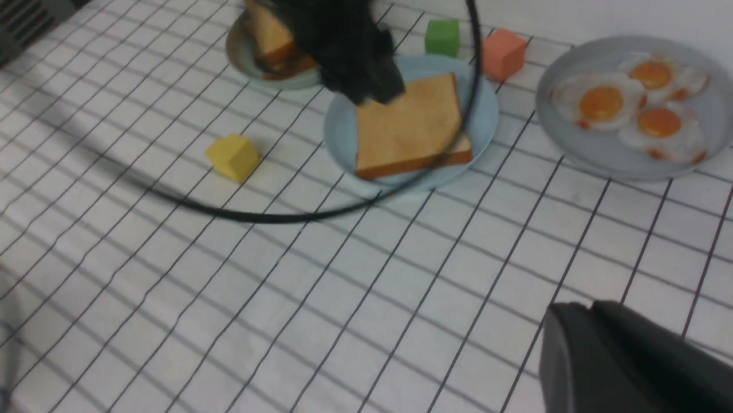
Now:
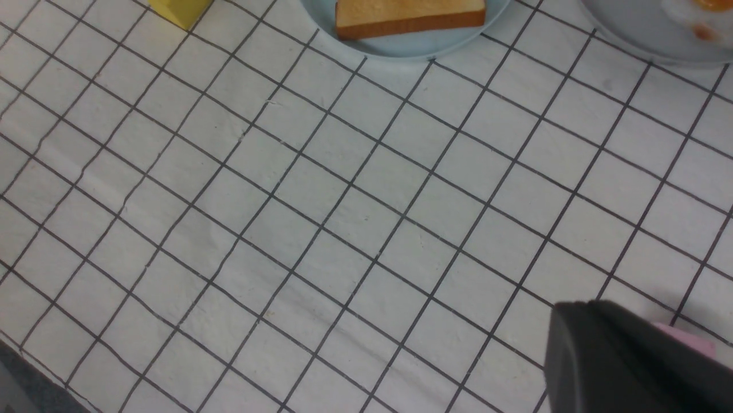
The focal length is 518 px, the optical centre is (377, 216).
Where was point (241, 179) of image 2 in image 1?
[277, 293]
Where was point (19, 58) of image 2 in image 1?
[105, 212]
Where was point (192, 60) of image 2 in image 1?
[243, 204]
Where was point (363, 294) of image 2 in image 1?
[382, 386]
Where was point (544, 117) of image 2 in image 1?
[527, 226]
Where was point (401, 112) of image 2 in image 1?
[409, 230]
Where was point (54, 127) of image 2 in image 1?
[125, 263]
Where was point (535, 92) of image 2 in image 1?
[518, 208]
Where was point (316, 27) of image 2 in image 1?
[342, 172]
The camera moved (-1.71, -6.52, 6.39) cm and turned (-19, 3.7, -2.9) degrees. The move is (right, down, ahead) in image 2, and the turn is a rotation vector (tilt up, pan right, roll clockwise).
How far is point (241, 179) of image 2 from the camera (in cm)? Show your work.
In image 1: (277, 293)
Lens distortion: small
Corrected for the turn = (277, 293) rotated by (19, -3.7, 2.9) degrees = (241, 113)
Shift in y = 113 - 179 = -66 px
Pixels from centre = 113 - 216 = -103 px
Depth = (focal length * move down - pixels from centre * move ahead) / shift = (518 * (-6.52) - (-103) * 6.39) / (-66) = (-3377.36 - (-658.17)) / (-66) = -2719.19 / (-66) = 41.2 cm
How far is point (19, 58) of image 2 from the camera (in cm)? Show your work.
In image 1: (105, 212)
Lens distortion: small
Corrected for the turn = (105, 212) rotated by (19, -3.7, 2.9) degrees = (46, 13)
Shift in y = 13 - 58 = -45 px
Pixels from centre = 13 - 216 = -203 px
Depth = (focal length * move down - pixels from centre * move ahead) / shift = (518 * (-6.52) - (-203) * 6.39) / (-45) = (-3377.36 - (-1297.17)) / (-45) = -2080.19 / (-45) = 46.2 cm
